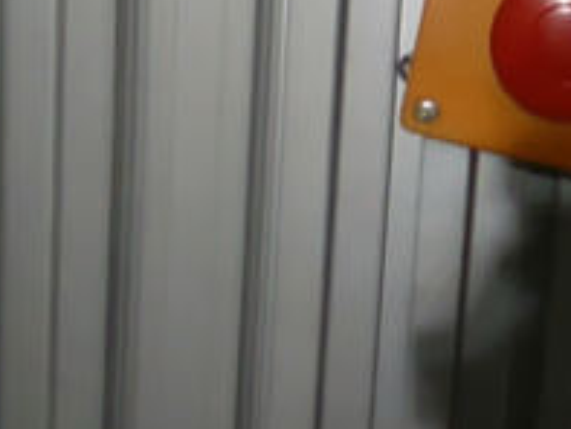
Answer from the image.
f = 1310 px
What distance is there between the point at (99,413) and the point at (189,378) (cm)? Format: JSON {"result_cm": 3.3}
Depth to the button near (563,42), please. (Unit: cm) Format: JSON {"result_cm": 32.5}
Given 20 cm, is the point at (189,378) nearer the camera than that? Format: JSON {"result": false}
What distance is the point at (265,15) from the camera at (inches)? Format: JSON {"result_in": 16.6}
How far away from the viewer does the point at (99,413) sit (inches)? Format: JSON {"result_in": 18.2}
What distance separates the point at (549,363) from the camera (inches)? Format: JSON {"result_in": 16.9}
